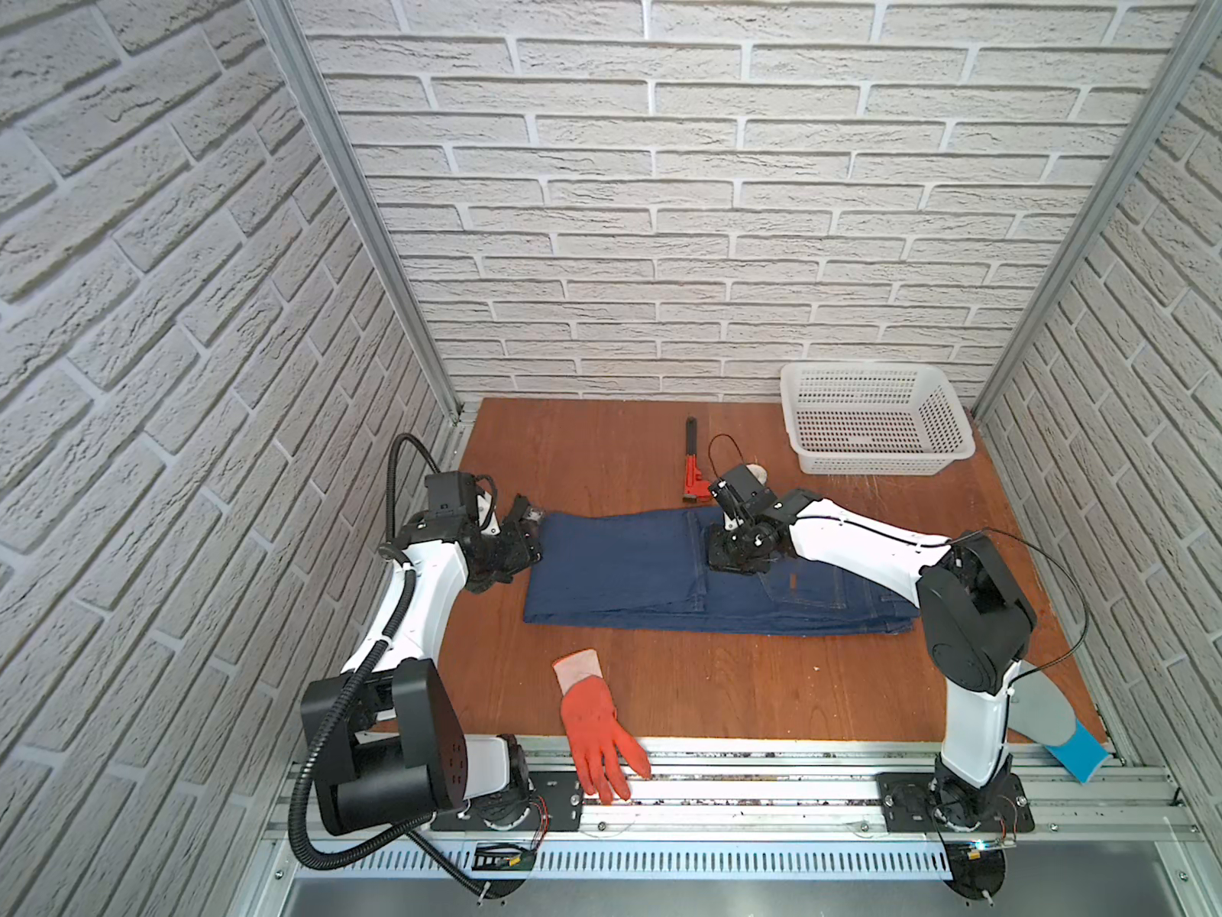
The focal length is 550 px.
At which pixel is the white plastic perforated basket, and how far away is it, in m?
(901, 418), 1.241 m
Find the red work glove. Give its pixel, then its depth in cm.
(601, 746), 78.3 cm
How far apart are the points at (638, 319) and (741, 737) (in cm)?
77.5
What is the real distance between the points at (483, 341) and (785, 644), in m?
0.841
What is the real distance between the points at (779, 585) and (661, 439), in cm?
41.8
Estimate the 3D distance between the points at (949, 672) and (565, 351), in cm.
92.6
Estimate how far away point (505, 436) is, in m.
1.194
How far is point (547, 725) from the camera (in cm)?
82.0
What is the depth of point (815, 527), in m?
0.639
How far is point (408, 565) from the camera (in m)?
0.531
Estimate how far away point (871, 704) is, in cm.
84.9
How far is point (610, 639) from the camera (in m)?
0.904
